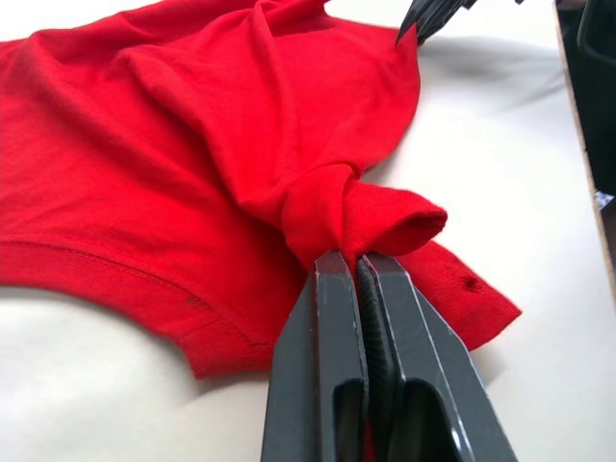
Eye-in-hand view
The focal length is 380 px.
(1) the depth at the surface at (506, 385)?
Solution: It's roughly 13.0 cm from the lens.
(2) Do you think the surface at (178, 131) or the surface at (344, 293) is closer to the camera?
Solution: The surface at (344, 293), I think.
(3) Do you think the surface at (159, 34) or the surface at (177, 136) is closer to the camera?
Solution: The closer one is the surface at (177, 136).
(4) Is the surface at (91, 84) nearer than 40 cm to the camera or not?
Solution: Yes.
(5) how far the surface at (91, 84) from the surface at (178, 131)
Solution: The distance is about 6.9 cm.
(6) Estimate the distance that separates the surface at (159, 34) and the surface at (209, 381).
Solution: Close to 22.7 cm.
